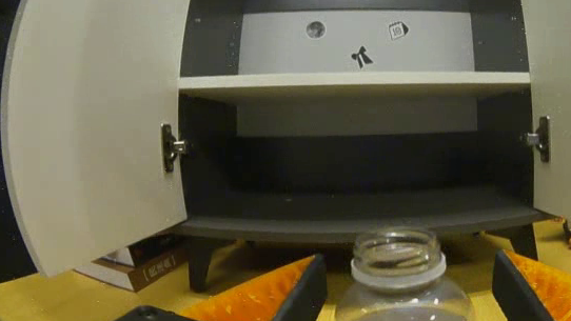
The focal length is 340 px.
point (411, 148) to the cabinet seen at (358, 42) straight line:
254 mm
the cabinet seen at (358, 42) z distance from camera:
609 mm
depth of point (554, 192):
292 mm
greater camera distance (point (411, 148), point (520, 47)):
Point (411, 148)
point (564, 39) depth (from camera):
238 mm
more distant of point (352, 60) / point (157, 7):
Point (352, 60)
